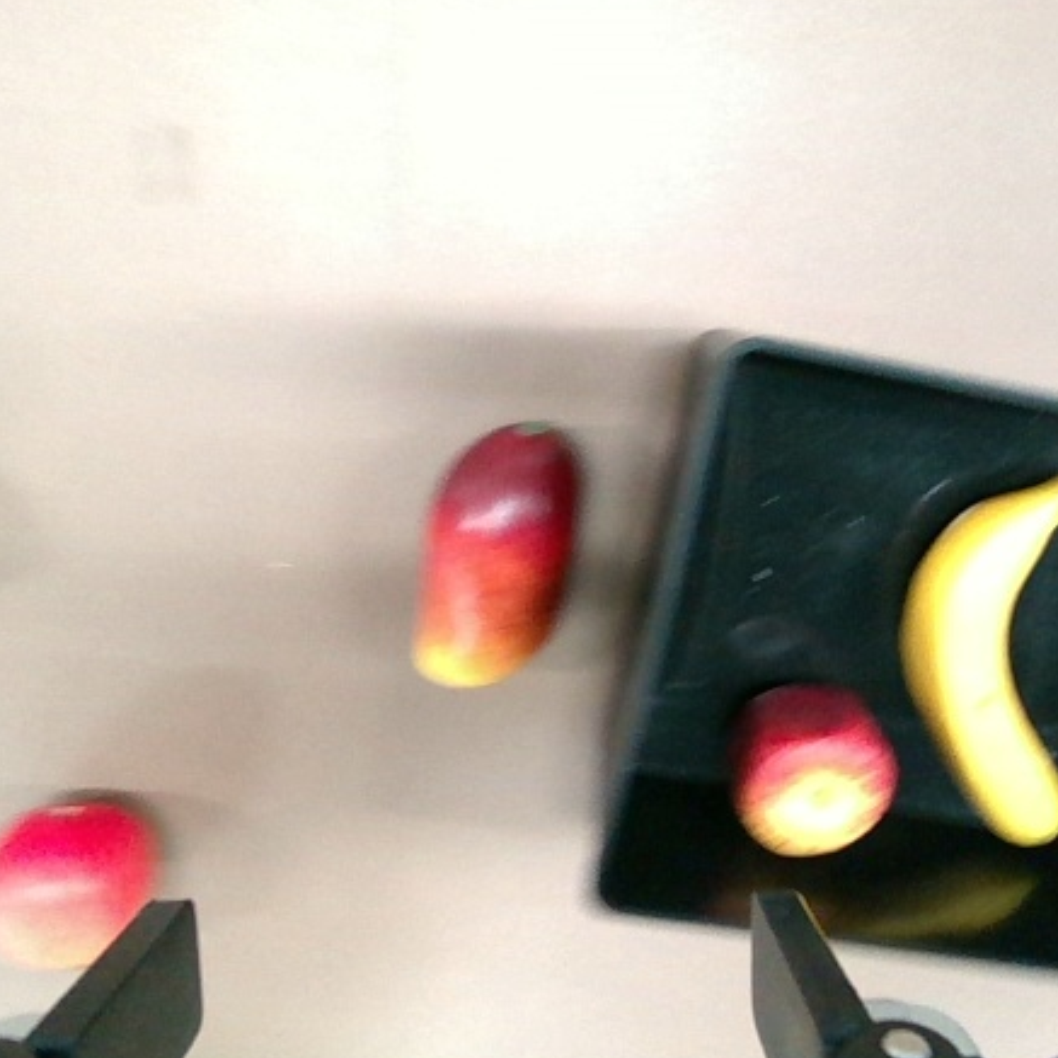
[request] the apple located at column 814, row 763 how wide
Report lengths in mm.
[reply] Probably around 71 millimeters.
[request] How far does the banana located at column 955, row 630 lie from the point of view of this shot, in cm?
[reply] Around 41.4 centimeters.
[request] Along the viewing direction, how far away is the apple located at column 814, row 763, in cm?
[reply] It's roughly 40.6 centimeters from the lens.
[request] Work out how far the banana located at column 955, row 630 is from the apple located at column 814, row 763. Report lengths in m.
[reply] I get 0.087 meters.
